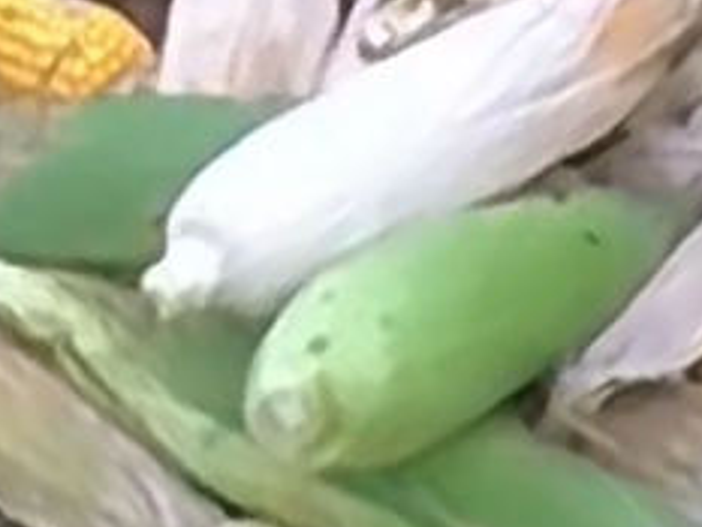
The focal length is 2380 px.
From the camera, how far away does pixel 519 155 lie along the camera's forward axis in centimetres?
90.0

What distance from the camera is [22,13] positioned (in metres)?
1.008

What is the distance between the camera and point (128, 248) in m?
0.932

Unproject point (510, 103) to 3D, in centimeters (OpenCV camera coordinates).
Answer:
(5.9, -5.9, 89.2)

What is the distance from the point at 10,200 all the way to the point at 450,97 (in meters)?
0.175

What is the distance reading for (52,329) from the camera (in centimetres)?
90.2

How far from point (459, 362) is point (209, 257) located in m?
0.105

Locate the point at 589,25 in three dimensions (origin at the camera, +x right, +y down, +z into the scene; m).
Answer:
(0.089, -0.090, 0.905)

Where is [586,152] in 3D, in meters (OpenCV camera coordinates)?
(0.091, -0.044, 0.938)

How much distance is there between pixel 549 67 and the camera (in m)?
0.897

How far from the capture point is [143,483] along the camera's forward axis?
886 millimetres

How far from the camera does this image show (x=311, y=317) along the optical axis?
30.82 inches

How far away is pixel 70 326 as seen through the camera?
2.956ft

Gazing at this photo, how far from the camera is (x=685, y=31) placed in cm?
93.9
